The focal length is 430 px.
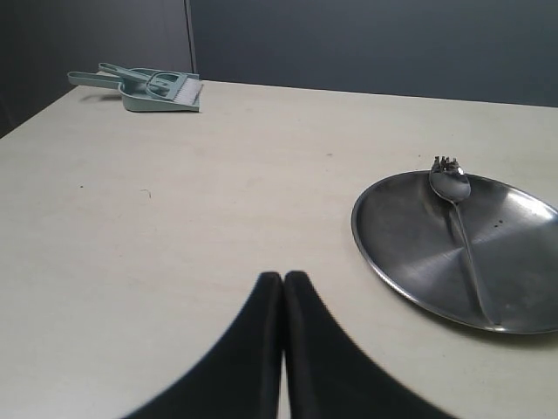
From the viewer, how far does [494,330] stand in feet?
1.001

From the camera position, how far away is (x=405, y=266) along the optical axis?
362 millimetres

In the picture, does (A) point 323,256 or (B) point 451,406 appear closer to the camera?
(B) point 451,406

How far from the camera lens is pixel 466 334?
314 mm

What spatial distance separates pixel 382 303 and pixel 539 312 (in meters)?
0.114

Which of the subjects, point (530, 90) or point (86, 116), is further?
point (530, 90)

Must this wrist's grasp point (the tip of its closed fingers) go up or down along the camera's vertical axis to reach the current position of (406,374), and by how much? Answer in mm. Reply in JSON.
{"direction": "down", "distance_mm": 91}

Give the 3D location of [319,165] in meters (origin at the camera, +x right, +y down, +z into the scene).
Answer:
(0.049, -0.029, 0.495)

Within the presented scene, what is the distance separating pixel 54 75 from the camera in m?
1.157

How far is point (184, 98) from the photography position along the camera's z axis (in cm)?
62.0

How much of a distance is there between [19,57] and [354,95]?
958 millimetres

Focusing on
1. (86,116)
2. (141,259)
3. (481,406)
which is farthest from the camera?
(86,116)

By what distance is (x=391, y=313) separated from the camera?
328 millimetres

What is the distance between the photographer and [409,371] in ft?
0.951

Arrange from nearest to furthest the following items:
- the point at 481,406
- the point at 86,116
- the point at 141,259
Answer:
the point at 481,406 → the point at 141,259 → the point at 86,116

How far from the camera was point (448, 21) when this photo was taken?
0.824 metres

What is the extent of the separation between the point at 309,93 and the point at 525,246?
385 mm

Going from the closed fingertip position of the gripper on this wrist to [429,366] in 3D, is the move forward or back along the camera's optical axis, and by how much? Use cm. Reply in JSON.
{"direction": "forward", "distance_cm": 17.3}

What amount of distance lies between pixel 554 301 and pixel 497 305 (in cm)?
4.4

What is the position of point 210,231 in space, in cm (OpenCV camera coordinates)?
(-6.2, 3.9, 39.9)

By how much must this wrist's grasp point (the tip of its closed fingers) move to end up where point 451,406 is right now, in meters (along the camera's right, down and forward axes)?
(0.107, 0.103, 0.152)

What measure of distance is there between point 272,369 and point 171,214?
1.184 ft

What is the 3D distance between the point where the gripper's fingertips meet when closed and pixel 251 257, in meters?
0.255

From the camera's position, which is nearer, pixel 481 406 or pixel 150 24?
pixel 481 406

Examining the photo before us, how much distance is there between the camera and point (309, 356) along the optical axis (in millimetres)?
76

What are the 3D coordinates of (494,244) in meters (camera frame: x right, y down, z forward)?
(0.194, 0.049, 0.387)

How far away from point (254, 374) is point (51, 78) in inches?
50.98
